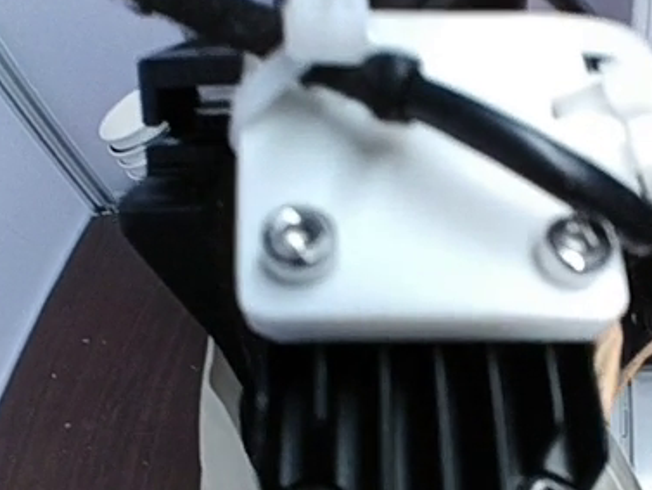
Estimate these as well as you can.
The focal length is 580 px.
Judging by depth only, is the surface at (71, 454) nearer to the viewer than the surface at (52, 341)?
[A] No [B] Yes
B
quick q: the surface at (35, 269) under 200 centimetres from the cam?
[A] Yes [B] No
A
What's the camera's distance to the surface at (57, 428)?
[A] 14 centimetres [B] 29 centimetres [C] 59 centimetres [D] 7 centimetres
C
